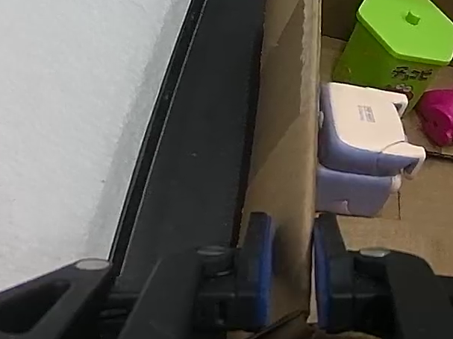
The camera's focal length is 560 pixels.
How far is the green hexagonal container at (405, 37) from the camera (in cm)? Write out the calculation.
Actual size ≈ 4.9 cm
Edge pixels: (353, 27), (447, 65)
Apparent size = sqrt((447 - 353)^2 + (65 - 27)^2) = 101 px
Distance from the camera = focal length * actual size / apparent size = 560 * 4.9 / 101 = 27.2 cm
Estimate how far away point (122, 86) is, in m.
0.270
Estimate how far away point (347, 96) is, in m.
0.242
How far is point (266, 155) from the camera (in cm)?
20.0
